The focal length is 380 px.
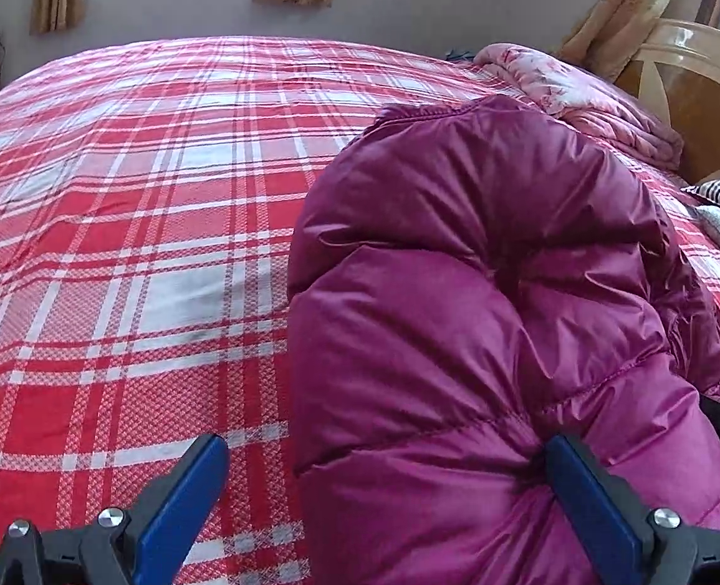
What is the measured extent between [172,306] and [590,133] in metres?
0.911

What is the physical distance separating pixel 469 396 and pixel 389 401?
0.069ft

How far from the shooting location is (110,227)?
20.9 centimetres

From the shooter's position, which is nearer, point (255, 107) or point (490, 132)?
point (490, 132)

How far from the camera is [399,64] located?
812 millimetres

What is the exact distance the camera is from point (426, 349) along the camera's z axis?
0.331 feet

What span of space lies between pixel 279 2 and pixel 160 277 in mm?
1897

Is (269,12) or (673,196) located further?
(269,12)

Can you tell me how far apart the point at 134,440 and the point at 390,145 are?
0.493ft

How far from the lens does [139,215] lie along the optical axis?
0.729 feet

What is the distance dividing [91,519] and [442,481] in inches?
4.96

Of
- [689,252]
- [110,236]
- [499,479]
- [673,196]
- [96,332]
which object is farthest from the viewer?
[673,196]

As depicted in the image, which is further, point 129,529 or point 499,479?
point 499,479

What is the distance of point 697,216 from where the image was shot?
1.672ft

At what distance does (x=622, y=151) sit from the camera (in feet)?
2.421

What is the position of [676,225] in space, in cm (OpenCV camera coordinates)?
(49.2, -12.0, 44.8)

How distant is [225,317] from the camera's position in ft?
0.586

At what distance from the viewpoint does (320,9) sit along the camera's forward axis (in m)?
1.502

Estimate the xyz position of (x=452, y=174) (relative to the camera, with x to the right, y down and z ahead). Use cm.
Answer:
(3.2, -4.1, 12.7)

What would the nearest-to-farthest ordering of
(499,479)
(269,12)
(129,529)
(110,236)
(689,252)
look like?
(129,529), (499,479), (110,236), (689,252), (269,12)

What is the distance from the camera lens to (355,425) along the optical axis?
0.319 feet

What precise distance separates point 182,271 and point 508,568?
0.198 m

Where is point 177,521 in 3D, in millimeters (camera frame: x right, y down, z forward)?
(-45, 54, 73)
